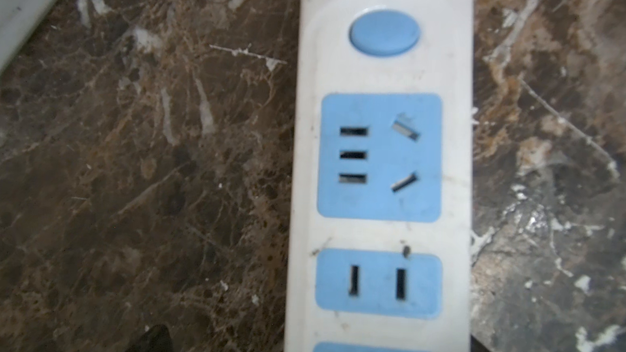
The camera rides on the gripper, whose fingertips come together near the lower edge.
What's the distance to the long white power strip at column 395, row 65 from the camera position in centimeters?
7.8 cm.
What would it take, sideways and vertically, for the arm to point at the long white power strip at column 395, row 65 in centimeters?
Right: 2.7 cm, then up: 8.2 cm.
